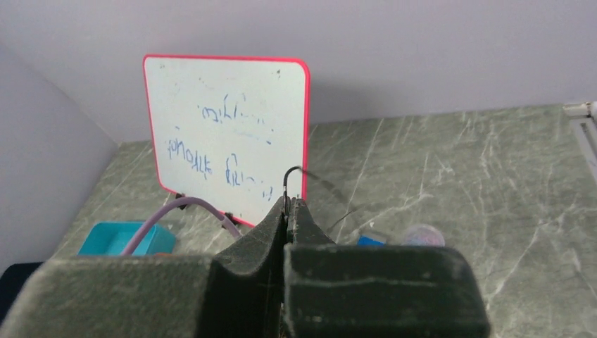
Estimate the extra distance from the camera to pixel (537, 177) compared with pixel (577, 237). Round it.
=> Approx. 7 cm
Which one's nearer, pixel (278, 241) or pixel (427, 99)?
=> Pixel (278, 241)
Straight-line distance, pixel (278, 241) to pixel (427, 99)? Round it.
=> Approx. 60 cm
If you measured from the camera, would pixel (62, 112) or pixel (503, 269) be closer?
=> Pixel (503, 269)
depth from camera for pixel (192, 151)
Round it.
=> Approx. 61 cm
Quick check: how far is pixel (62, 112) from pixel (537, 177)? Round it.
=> Approx. 108 cm
